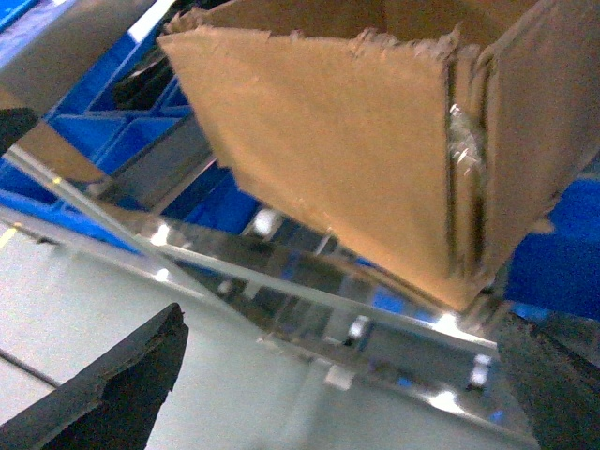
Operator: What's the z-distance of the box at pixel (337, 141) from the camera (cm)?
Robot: 22.8 cm
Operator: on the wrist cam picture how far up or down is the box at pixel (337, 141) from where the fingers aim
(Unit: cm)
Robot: up: 0.5 cm
